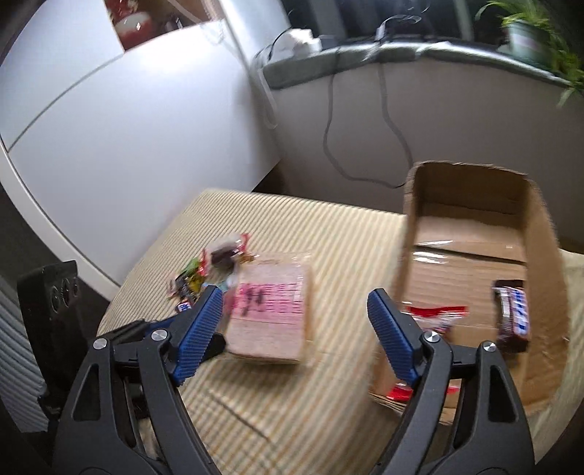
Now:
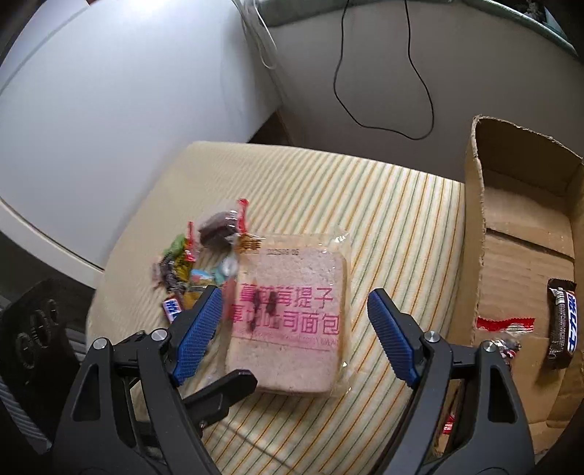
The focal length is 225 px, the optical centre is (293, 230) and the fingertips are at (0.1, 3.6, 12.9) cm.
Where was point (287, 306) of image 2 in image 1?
[269, 296]
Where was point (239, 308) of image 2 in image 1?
[237, 299]
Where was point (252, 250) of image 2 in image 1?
[248, 262]
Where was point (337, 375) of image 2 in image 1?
[302, 345]
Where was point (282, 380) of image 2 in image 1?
[263, 350]
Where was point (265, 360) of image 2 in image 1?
[252, 335]
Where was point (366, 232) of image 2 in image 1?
[332, 255]
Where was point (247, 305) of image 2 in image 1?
[242, 297]
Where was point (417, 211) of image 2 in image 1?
[373, 239]
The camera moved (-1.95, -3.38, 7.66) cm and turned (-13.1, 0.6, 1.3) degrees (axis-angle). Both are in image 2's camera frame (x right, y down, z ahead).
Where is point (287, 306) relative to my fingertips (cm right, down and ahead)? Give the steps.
In image 1: (269, 296)
Lens distortion: small
Without the rotation = (269, 296) rotated by (13.1, -0.6, -1.3) degrees = (268, 243)
Shift in y = 243 - 306 = -63 px
Pixels from centre = 243 - 230 = 13 px
Depth = (focal length * move down - pixels from centre * move ahead) / shift = (225 * (-3.38) - 13 * 7.66) / (-63) = (-760.5 - 99.58) / (-63) = -860.08 / (-63) = 13.7 cm
Right of the camera ≈ -0.4 cm
Down from the camera ≈ 4.8 cm
From the fingertips = (right, down, depth) - fingertips = (-0.4, 4.8, 13.7) - (0.1, 3.6, 12.9) = (-0.5, 1.2, 0.8) cm
Is that point where the fingertips would close? maybe
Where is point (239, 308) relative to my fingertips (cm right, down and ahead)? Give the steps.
In image 1: (237, 299)
Lens distortion: small
Without the rotation = (237, 299) rotated by (13.1, -0.6, -1.3) degrees = (238, 247)
Shift in y = 247 - 308 = -61 px
Pixels from centre = 247 - 230 = 17 px
Depth = (focal length * move down - pixels from centre * move ahead) / shift = (225 * (-3.38) - 17 * 7.66) / (-61) = (-760.5 - 130.22) / (-61) = -890.72 / (-61) = 14.6 cm
Right of the camera ≈ -3.7 cm
Down from the camera ≈ 5.4 cm
From the fingertips = (right, down, depth) - fingertips = (-3.7, 5.4, 14.6) - (0.1, 3.6, 12.9) = (-3.8, 1.8, 1.7) cm
Is that point where the fingertips would close? no
